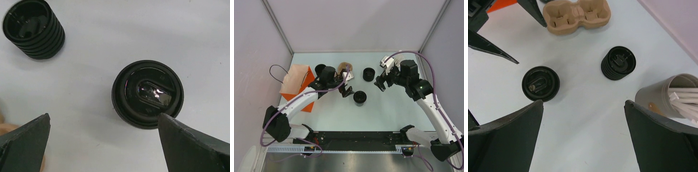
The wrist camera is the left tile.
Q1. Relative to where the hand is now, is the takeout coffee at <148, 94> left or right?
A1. right

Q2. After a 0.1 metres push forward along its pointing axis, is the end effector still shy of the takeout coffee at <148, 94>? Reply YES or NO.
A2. NO

